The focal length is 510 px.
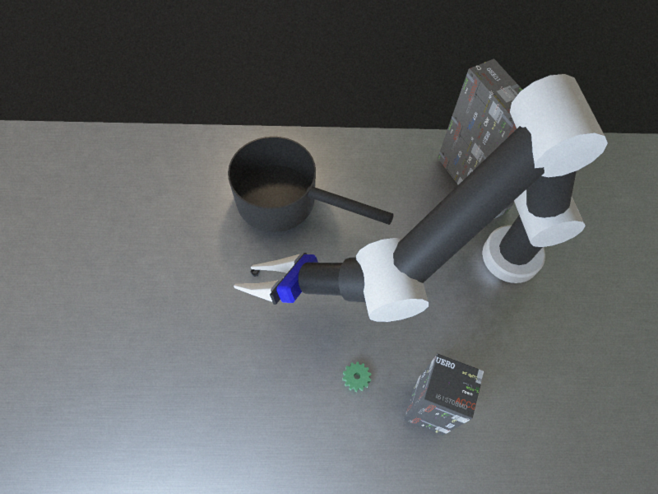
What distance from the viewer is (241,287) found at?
851 millimetres

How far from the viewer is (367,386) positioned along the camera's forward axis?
0.891 metres

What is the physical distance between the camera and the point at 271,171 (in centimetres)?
110.1

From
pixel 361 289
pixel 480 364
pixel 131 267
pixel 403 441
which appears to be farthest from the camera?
pixel 131 267

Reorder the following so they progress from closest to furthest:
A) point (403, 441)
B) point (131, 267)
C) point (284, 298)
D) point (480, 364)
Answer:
point (284, 298) < point (403, 441) < point (480, 364) < point (131, 267)

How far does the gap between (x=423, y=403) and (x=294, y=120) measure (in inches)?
56.35

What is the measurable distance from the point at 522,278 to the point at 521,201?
18.7 centimetres

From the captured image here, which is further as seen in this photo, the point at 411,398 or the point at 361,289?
the point at 411,398

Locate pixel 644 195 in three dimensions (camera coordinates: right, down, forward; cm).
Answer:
(67.8, -11.1, 110.3)

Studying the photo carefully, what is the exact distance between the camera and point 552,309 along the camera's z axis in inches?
38.51

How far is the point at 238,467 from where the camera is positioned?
83.8 cm

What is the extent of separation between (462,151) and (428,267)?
0.417 metres

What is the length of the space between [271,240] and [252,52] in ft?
4.433

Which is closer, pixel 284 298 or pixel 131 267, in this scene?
pixel 284 298

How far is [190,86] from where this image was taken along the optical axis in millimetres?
2017

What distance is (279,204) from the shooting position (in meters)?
1.064

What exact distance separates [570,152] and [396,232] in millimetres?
457

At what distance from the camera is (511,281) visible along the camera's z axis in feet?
3.251

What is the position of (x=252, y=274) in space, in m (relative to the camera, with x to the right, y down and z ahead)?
(-0.149, 0.053, 0.991)

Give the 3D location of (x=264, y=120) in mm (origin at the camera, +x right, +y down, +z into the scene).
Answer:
(-245, -480, 1947)

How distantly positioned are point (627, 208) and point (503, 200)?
1.927 ft

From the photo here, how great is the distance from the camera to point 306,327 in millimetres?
949

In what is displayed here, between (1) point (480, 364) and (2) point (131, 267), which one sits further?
(2) point (131, 267)
